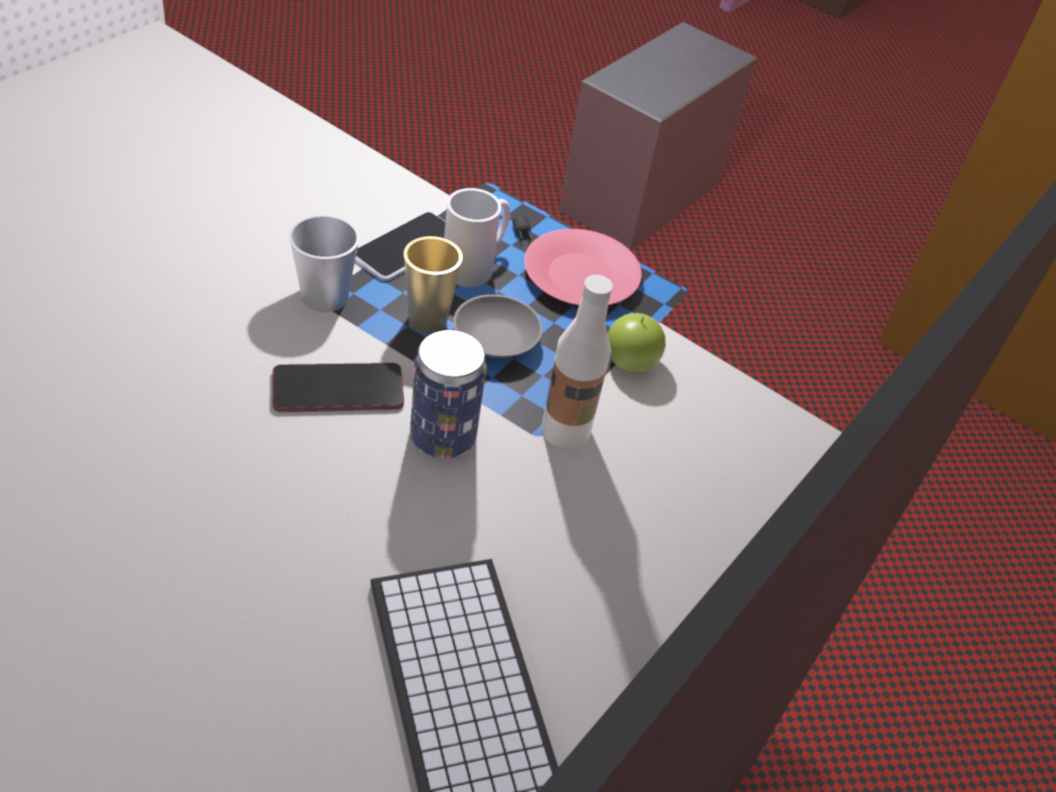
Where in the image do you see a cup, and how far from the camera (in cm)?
[324, 273], 137.7 cm

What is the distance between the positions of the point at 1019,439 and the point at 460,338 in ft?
5.903

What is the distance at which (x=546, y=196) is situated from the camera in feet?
9.787

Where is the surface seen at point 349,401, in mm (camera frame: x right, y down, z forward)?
(-211, 7, 1325)

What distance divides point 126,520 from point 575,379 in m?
0.503

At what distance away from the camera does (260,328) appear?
140.2cm

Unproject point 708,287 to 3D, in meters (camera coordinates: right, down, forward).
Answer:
(0.453, -0.272, 2.806)

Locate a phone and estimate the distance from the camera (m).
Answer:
(337, 387), 1.338 m

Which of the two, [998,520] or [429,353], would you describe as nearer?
[429,353]

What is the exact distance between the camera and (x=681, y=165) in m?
2.829

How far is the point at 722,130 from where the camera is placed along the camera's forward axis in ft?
9.623

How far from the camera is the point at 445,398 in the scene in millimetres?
1213

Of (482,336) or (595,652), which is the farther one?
(482,336)

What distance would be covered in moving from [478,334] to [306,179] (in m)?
0.396

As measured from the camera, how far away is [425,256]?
1.409 m

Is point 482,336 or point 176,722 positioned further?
point 482,336

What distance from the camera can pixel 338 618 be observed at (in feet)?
3.712

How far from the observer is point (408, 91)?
3254 millimetres

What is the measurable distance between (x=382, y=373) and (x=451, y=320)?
0.458 ft
